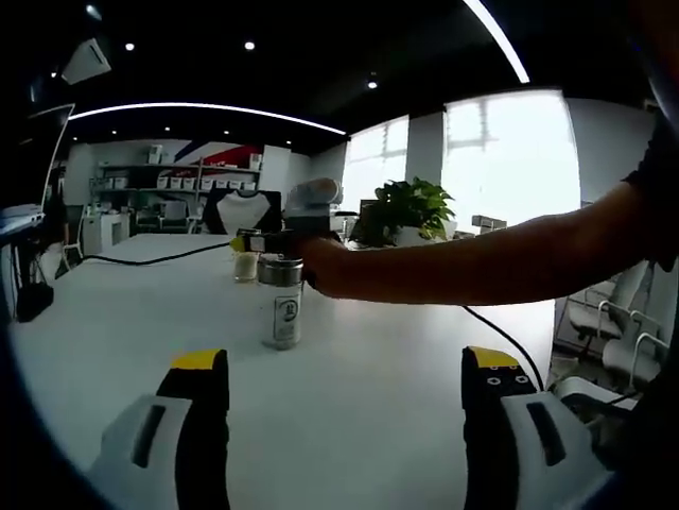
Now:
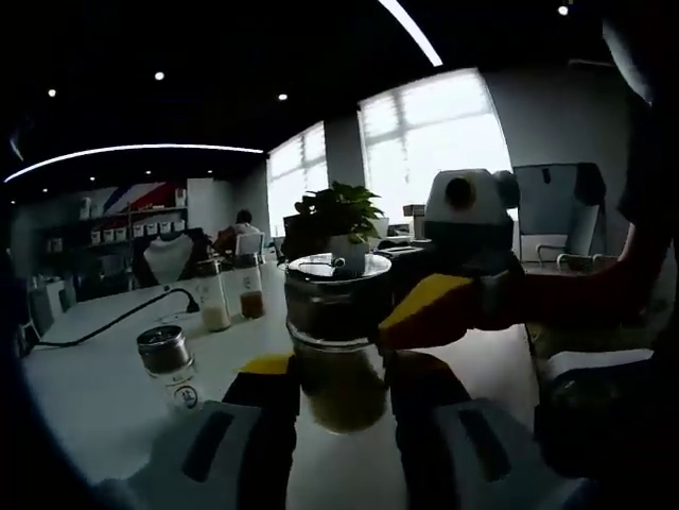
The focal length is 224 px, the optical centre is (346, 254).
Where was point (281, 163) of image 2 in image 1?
[362, 147]
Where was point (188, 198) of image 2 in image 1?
[263, 163]
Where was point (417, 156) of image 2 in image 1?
[494, 169]
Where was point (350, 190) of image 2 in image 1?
[430, 188]
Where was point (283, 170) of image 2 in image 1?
[363, 155]
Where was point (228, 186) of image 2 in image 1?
[305, 160]
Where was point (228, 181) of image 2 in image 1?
[306, 155]
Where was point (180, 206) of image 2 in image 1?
[254, 169]
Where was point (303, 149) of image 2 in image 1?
[386, 139]
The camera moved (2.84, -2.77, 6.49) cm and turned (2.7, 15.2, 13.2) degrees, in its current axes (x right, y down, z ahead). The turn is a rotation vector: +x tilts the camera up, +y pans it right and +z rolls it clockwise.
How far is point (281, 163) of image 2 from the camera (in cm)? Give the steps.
Match in image 1: (362, 147)
Lens distortion: too large to triangulate
Estimated depth ≈ 385.0 cm
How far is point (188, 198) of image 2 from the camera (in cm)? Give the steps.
Match in image 1: (263, 163)
Lens distortion: too large to triangulate
Estimated depth ≈ 396.1 cm
